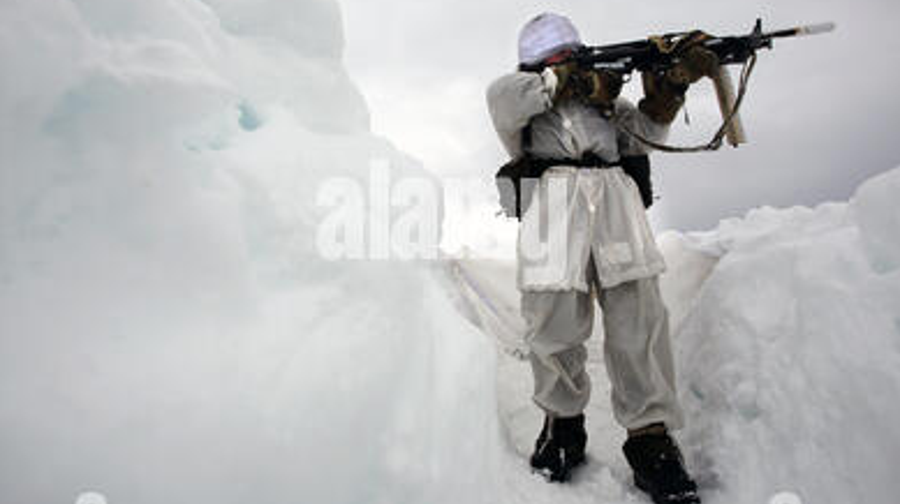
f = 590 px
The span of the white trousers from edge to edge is 1.9ft.
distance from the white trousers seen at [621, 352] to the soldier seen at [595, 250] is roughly 1.2ft
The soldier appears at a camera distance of 6.8ft.
